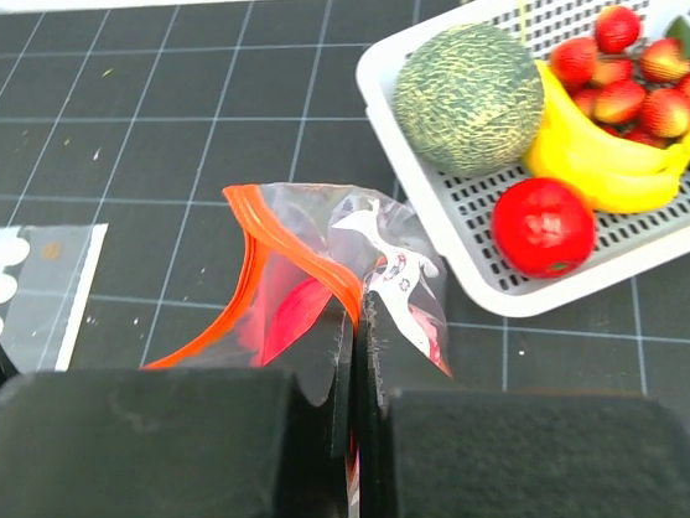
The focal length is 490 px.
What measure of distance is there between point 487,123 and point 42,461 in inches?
13.68

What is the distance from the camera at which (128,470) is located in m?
0.031

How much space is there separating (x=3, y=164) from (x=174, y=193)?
23.3cm

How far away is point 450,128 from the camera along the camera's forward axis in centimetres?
34.7

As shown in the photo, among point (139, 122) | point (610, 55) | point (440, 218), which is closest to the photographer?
point (440, 218)

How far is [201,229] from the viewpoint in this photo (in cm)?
49.0

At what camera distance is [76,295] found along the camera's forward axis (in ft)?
1.593

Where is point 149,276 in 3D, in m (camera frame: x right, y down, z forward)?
(-0.190, 0.017, 0.479)

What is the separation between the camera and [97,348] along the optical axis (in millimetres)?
458

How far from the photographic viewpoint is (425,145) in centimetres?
36.7

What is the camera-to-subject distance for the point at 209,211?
0.497 metres

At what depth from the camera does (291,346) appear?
0.325 ft

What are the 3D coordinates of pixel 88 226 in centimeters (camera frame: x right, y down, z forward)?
(-26.9, -3.5, 51.7)

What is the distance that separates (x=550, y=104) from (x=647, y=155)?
8.3 cm

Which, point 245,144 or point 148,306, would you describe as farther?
point 245,144

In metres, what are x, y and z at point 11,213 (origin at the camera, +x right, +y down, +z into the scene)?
(-0.366, -0.050, 0.543)

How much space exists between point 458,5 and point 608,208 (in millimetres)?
320

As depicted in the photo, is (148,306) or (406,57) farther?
(148,306)

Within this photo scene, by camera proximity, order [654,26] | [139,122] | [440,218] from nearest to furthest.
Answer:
[440,218]
[654,26]
[139,122]

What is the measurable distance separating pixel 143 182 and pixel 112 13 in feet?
0.976

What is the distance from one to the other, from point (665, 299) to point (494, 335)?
5.56 inches

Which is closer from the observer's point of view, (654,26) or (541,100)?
(541,100)

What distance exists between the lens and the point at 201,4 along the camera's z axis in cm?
63.0
